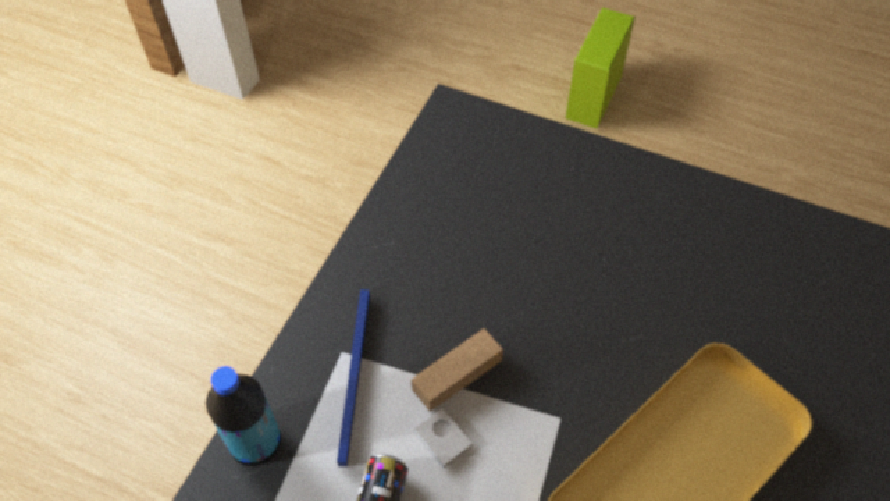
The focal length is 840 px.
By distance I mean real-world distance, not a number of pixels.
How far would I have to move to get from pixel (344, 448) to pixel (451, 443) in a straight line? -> 14.0 centimetres
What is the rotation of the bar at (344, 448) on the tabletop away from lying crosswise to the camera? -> 86 deg
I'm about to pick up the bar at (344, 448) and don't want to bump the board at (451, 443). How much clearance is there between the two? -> 8.3 centimetres
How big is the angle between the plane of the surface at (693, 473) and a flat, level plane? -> 0 deg
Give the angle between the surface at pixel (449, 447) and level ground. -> 1 deg
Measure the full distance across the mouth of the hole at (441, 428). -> 2.4 centimetres
